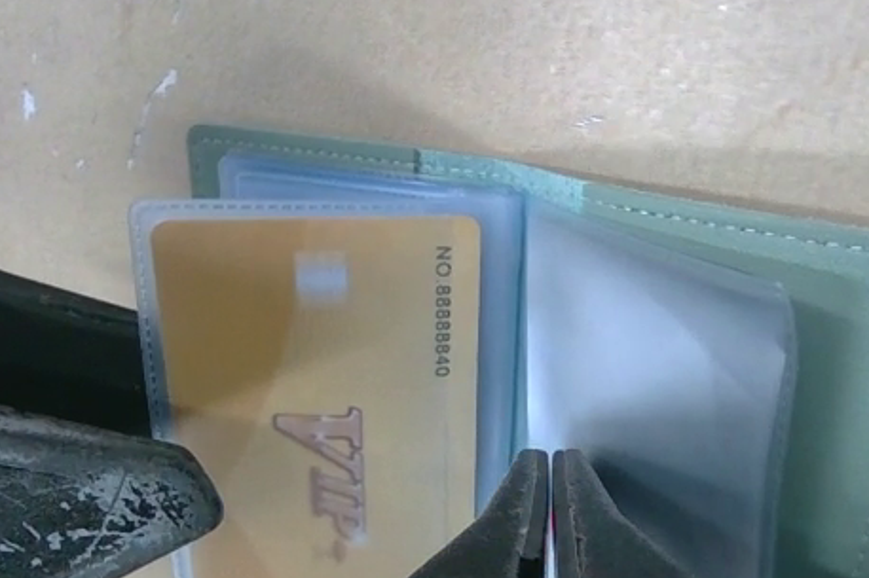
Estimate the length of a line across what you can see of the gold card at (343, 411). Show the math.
Actual size: about 5.2 cm
Opposite edges: (173, 411), (475, 411)
Size in the image = 475 - 173 = 302 px
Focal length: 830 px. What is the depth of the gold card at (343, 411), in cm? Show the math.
Distance = focal length * actual size / size in the image = 830 * 5.2 / 302 = 14.3 cm
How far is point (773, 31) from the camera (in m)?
0.13
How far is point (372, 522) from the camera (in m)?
0.16
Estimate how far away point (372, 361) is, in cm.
14.6
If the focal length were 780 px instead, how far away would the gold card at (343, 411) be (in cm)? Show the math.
Distance = focal length * actual size / size in the image = 780 * 5.2 / 302 = 13.4 cm
